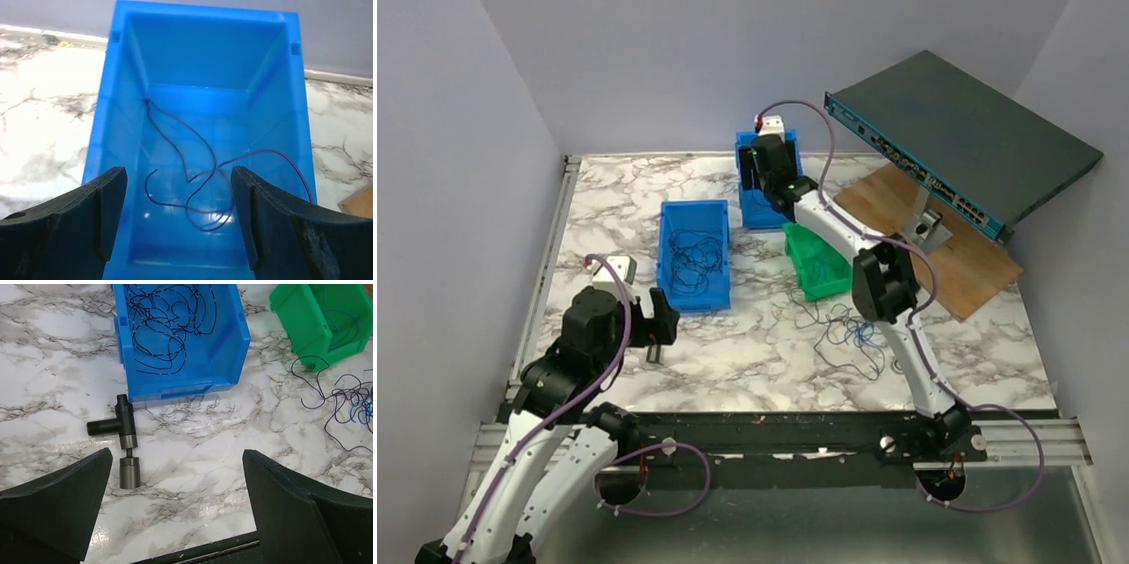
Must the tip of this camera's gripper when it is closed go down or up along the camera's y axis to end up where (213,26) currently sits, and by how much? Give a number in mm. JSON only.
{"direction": "up", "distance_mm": 116}

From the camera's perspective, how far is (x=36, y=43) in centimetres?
30.1

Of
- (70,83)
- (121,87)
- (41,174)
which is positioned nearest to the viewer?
(121,87)

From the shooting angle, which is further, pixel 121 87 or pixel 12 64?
pixel 12 64

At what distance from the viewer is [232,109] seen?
279 millimetres

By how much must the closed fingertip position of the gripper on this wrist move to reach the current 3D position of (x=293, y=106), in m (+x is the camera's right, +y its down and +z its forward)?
(0.084, -0.045, 0.019)

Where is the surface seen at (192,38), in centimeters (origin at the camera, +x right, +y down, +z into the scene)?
(0.4, -9.2, 20.4)

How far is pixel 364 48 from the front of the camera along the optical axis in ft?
0.872

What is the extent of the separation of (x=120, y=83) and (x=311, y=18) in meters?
0.211

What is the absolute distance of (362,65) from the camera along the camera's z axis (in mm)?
292

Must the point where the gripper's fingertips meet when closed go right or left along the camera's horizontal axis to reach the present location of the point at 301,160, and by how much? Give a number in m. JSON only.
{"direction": "right", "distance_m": 0.083}

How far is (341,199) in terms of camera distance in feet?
0.845

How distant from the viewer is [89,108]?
0.278 m

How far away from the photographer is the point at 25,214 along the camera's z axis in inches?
2.85

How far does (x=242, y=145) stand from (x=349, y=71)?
18.4 centimetres

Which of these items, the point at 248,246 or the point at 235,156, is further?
the point at 235,156

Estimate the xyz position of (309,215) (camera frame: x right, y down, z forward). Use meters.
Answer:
(0.037, 0.022, 0.068)

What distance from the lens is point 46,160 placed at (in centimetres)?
25.9

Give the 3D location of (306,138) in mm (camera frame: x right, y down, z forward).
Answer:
(83, -1, 159)

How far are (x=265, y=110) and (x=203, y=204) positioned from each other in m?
0.117

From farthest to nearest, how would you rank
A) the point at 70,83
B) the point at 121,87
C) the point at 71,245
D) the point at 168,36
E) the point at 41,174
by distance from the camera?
1. the point at 70,83
2. the point at 41,174
3. the point at 168,36
4. the point at 121,87
5. the point at 71,245

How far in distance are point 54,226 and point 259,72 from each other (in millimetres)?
226

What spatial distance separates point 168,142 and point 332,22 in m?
0.219

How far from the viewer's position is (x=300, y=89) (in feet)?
0.558

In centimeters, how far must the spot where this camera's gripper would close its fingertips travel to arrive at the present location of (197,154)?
11.6

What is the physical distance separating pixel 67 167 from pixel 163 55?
0.164 meters

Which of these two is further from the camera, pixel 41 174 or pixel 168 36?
pixel 41 174
